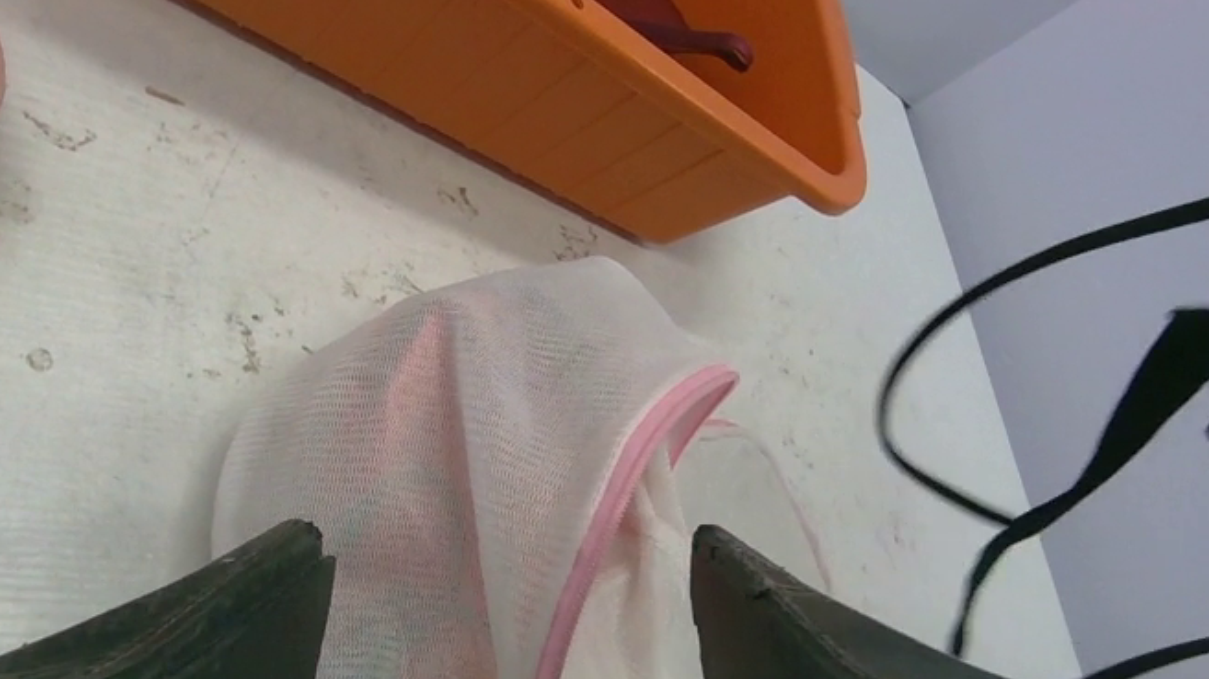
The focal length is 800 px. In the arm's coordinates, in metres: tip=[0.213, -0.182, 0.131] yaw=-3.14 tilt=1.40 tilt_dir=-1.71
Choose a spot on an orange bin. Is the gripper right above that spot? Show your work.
Orange bin: pixel (668, 142)
Going straight down, the gripper lands at: (352, 602)
Gap right in the image ≈ 0.103 m
Gap up in the image ≈ 0.206 m
Image right, in the arm's axes = (cos(yaw), sin(yaw)) = (cos(-3.14), sin(-3.14)) = (-1.000, -0.002)
Image up, in the arm's axes = (-sin(yaw), cos(yaw)) = (0.002, -1.000)
Move = gap right × image right + gap up × image up = 0.103 × (-1.000, -0.002) + 0.206 × (0.002, -1.000) = (-0.103, -0.206) m
Target = tip + move = (0.213, -0.182) + (-0.103, -0.206) = (0.110, -0.388) m
Length of the move = √((-0.103)² + (-0.206)²) = 0.230 m
Lined up (within 0.02 m)? 0.230 ≥ 0.02, so no
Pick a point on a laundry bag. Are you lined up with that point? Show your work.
Laundry bag: pixel (473, 437)
Going straight down, the gripper lands at: (352, 602)
Gap right in the image ≈ 0.011 m
Gap up in the image ≈ 0.036 m
Image right, in the arm's axes = (cos(yaw), sin(yaw)) = (cos(-3.14), sin(-3.14)) = (-1.000, -0.002)
Image up, in the arm's axes = (-sin(yaw), cos(yaw)) = (0.002, -1.000)
Move = gap right × image right + gap up × image up = 0.011 × (-1.000, -0.002) + 0.036 × (0.002, -1.000) = (-0.011, -0.036) m
Target = tip + move = (0.213, -0.182) + (-0.011, -0.036) = (0.202, -0.218) m
Length of the move = √((-0.011)² + (-0.036)²) = 0.038 m
Lined up (within 0.02 m)? 0.038 ≥ 0.02, so no
